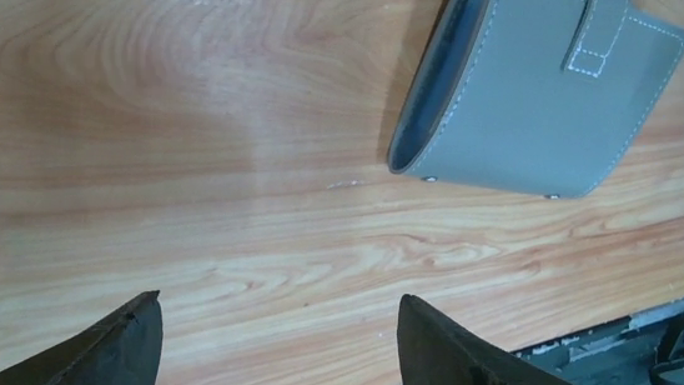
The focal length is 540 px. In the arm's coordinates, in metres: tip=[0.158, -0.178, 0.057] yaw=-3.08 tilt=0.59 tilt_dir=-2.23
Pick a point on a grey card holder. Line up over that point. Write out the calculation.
Grey card holder: at (551, 60)
Spot straight below the gripper: (218, 229)
Error right in the picture ≈ 0.112 m
Error up in the picture ≈ 0.057 m
Picture right, in the arm's axes = (cos(yaw), sin(yaw)) = (cos(-3.08), sin(-3.08)) = (-0.998, -0.062)
Picture up, in the arm's axes = (-sin(yaw), cos(yaw)) = (0.062, -0.998)
Move = error right * picture right + error up * picture up = 0.112 * (-0.998, -0.062) + 0.057 * (0.062, -0.998) = (-0.108, -0.064) m
Goal = tip + move = (0.158, -0.178) + (-0.108, -0.064) = (0.050, -0.242) m
Length of the move = sqrt((-0.108)^2 + (-0.064)^2) = 0.126 m
Lined up to begin with (within 0.02 m)? 0.126 >= 0.02, so no
